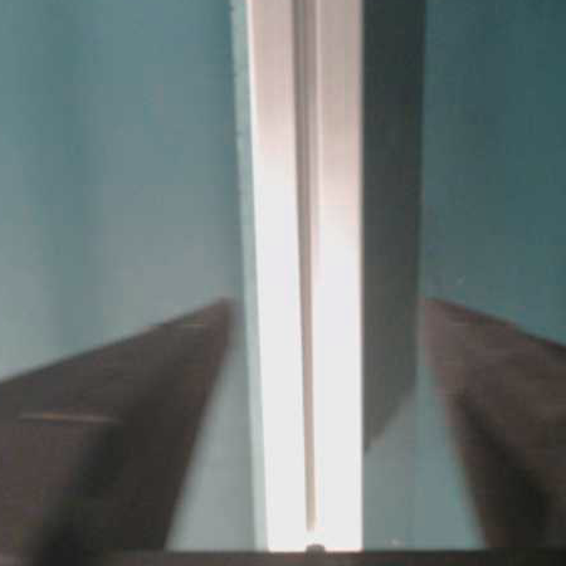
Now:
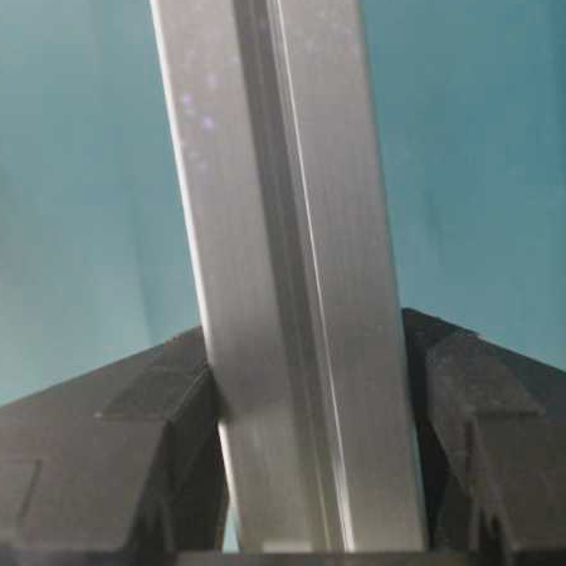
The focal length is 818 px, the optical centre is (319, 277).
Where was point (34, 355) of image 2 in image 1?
out of view
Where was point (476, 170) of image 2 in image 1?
[541, 157]
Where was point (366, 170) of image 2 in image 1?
moved
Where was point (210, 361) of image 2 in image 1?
moved
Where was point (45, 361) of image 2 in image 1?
out of view
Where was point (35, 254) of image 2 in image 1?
out of view
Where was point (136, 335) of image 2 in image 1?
out of view
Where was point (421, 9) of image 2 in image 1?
out of view
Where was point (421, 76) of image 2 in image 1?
out of view
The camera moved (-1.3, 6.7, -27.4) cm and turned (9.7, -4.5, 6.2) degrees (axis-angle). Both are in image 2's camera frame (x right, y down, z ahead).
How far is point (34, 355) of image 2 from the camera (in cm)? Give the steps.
Match in image 1: out of view, so can't triangulate
Depth: about 57.6 cm
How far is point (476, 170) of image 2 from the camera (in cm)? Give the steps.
Match in image 1: (541, 157)
Lens distortion: small
Corrected for the turn = (541, 157) rotated by (-9.7, 4.5, -6.2) degrees = (601, 268)
Shift in x = 601 - 476 = 125 px
Pixels from centre = 601 - 319 = 282 px
Depth = (focal length * move right - pixels from centre * move ahead) / shift = (818 * (-1.3) - 282 * (-27.4)) / 125 = (-1063.4 - (-7726.8)) / 125 = 6663.4 / 125 = 53.3 cm
